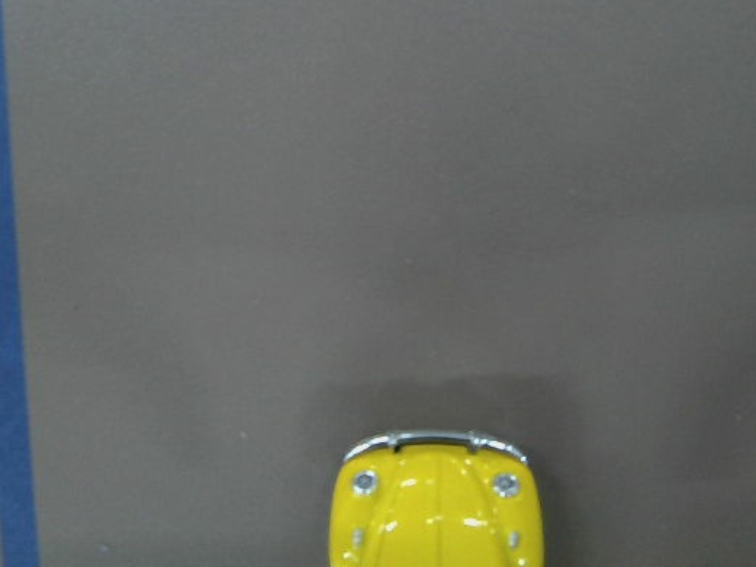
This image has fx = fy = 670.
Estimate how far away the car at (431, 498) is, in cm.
14.8
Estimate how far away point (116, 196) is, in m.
0.171
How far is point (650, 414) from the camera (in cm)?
16.7
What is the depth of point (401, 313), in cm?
16.9
